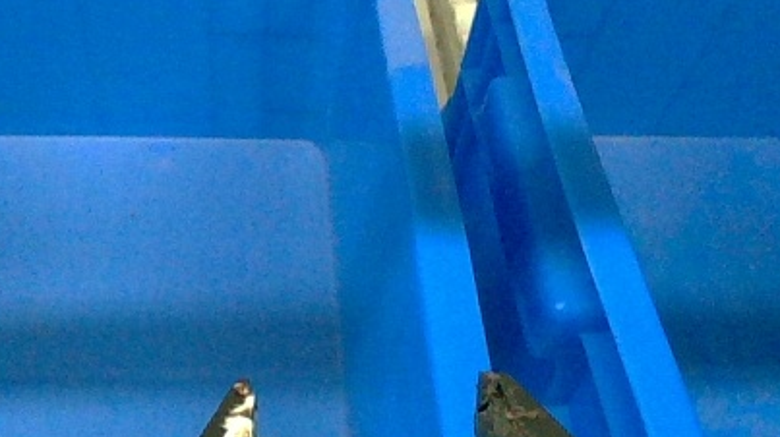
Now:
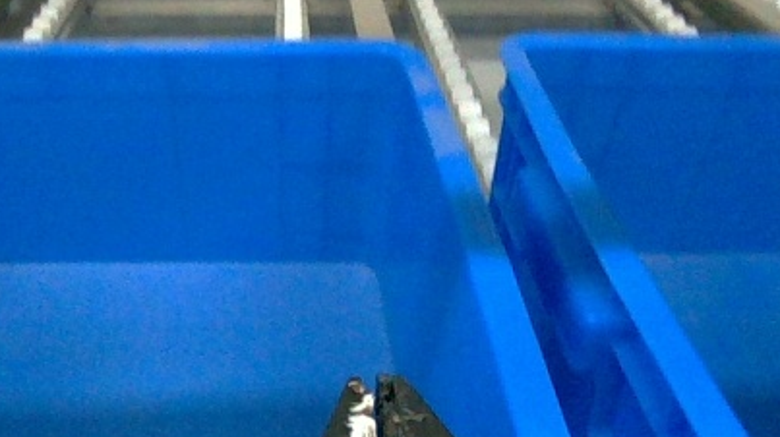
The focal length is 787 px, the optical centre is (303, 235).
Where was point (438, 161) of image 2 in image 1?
[391, 75]
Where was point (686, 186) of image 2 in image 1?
[687, 66]
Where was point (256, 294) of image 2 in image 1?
[183, 180]
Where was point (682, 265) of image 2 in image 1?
[668, 152]
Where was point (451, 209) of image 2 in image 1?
[402, 147]
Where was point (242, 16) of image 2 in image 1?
out of view
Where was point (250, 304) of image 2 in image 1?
[176, 192]
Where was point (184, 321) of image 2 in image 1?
[99, 213]
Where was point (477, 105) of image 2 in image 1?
out of view
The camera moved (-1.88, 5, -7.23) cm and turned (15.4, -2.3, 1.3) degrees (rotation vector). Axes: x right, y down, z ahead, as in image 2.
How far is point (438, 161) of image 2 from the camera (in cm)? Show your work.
Match in image 1: (391, 75)
Lens distortion: small
With the camera's turn undone = (391, 75) rotated by (-15.4, 2.3, -1.3) degrees = (420, 286)
Shift in y = 286 − 161 = 125 px
Pixels from centre = 286 − 235 = 51 px
Depth = (focal length × move down − pixels from centre × move ahead) / shift = (787 × 5 − 51 × (-7.23)) / 125 = (3935 − (-368.73)) / 125 = 4303.73 / 125 = 34.4 cm
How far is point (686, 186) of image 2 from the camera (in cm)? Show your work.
Match in image 1: (687, 66)
Lens distortion: small
With the camera's turn undone = (687, 66) rotated by (-15.4, 2.3, -1.3) degrees = (716, 270)
Shift in y = 270 − 186 = 84 px
Pixels from centre = 270 − 235 = 35 px
Depth = (focal length × move down − pixels from centre × move ahead) / shift = (787 × 5 − 35 × (-7.23)) / 84 = (3935 − (-253.05)) / 84 = 4188.05 / 84 = 49.9 cm
